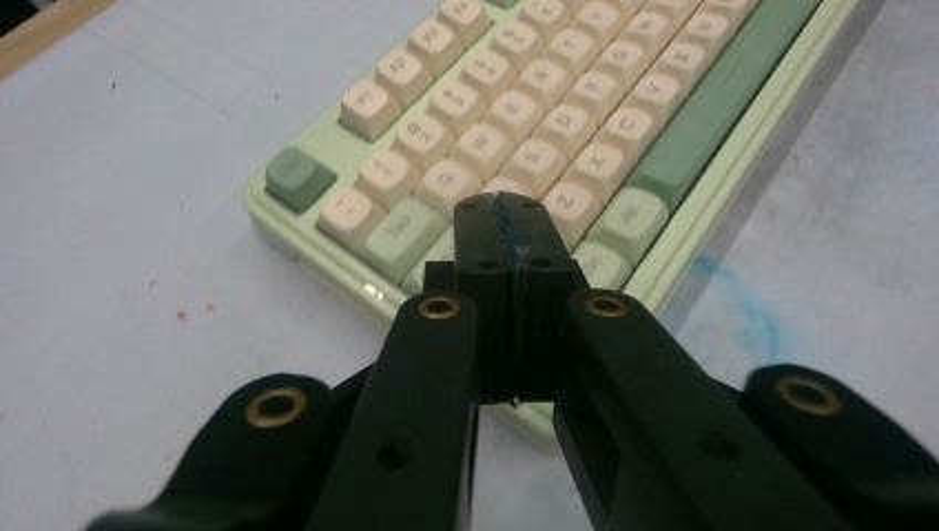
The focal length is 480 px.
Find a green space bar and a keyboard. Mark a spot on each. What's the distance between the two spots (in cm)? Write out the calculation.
Green space bar: pixel (669, 169), depth: about 15.3 cm
Keyboard: pixel (601, 107), depth: about 16.9 cm
Offset in the image plane: about 3.1 cm
Depth offset = 16.9 - 15.3 = 1.6 cm
Distance = sqrt(offset in the image plane^2 + depth offset^2) = sqrt(3.1^2 + 1.6^2) = 3.5 cm
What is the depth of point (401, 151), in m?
0.168
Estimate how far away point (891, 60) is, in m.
0.195
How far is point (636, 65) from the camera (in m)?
0.175
